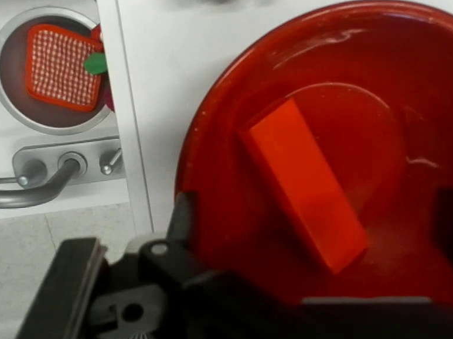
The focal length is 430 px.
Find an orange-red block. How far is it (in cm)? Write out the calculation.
Pixel: (278, 140)
Endpoints: (280, 204), (333, 174)
Span in pixels = √((333 − 280)² + (204 − 174)²) = 61 px
True span ≈ 2.9 cm
Distance = focal length × true span ÷ span in pixels = 430 × 2.9 ÷ 61 = 20.4 cm
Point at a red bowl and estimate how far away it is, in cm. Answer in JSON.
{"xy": [406, 87], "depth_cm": 20.0}
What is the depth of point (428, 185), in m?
0.215
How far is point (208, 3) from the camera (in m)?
0.204
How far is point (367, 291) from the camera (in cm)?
20.6
